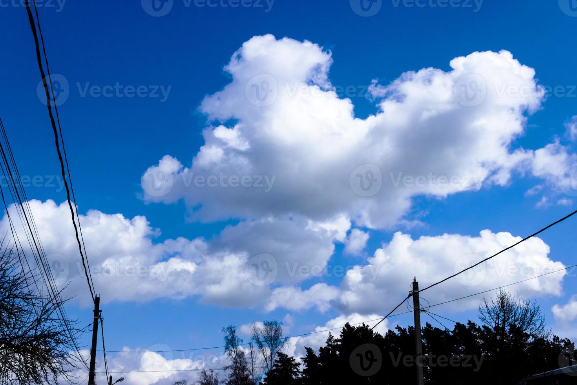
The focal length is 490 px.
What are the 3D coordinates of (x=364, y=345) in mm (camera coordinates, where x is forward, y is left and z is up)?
(50438, -7753, -15647)

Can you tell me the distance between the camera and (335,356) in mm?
53594

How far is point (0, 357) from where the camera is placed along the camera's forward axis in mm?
12203

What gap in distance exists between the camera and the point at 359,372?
4919 cm

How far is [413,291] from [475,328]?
118 feet

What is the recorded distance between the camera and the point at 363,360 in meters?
49.5

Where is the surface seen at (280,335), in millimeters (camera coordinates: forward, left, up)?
(61000, 999, -17754)

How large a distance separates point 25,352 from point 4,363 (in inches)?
20.2

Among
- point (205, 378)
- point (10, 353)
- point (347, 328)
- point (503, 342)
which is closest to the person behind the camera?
point (10, 353)

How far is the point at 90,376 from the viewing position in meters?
21.9

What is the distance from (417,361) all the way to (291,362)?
160 feet

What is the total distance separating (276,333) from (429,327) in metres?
19.6

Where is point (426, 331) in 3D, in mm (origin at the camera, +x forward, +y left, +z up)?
(49469, -13845, -13964)

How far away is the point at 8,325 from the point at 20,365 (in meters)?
1.05

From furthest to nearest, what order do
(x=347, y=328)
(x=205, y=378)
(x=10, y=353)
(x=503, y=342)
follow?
(x=205, y=378) > (x=347, y=328) > (x=503, y=342) > (x=10, y=353)

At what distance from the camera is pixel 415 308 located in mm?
16500

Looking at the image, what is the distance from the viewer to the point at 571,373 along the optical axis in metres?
24.9

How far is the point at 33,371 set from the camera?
12.5m

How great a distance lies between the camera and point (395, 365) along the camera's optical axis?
146ft

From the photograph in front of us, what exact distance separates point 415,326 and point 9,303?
12092 millimetres

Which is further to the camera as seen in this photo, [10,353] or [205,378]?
[205,378]

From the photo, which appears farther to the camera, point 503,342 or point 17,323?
point 503,342
